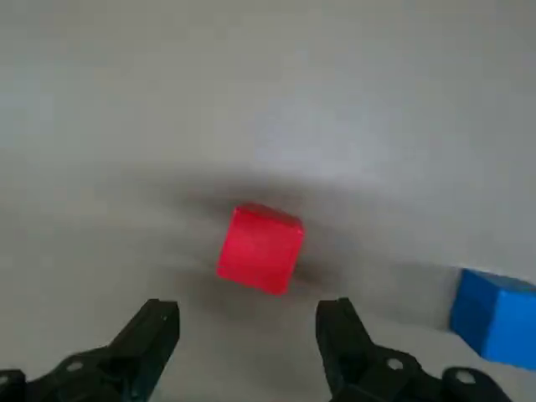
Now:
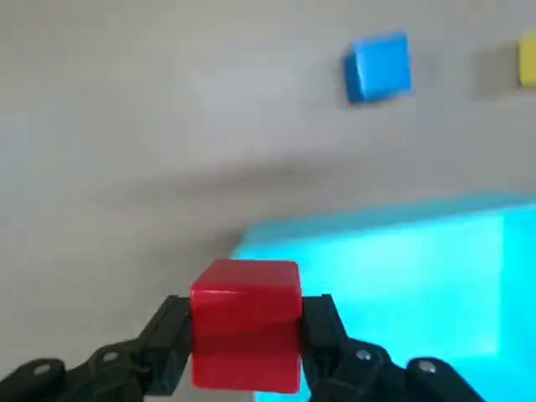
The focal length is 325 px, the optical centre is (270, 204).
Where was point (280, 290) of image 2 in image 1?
moved
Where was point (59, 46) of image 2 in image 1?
[132, 122]
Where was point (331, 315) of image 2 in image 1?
on the gripper
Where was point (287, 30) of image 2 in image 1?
[407, 210]
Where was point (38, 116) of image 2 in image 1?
[72, 186]
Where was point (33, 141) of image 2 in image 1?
[52, 209]
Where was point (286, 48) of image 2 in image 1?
[398, 229]
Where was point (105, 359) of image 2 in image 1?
on the gripper
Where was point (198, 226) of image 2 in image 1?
[199, 385]
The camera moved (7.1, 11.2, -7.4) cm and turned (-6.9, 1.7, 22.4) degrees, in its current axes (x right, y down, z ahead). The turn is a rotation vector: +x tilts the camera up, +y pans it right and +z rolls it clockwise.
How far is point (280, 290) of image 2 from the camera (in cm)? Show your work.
In image 1: it moved, so can't triangulate
Estimated depth ≈ 12.2 cm
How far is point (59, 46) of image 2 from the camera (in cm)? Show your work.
In image 1: (132, 122)
Lens distortion: small
Without the rotation = (132, 122) rotated by (6.9, -1.7, -22.4) degrees = (87, 143)
Disparity in y = 143 - 46 = 97 px
Pixels from centre = 143 - 204 = -61 px
Depth = (focal length * move down - pixels from centre * move ahead) / disparity = (325 * 11.2 - (-61) * (-7.4)) / 97 = (3640 - 451.4) / 97 = 3188.6 / 97 = 32.9 cm
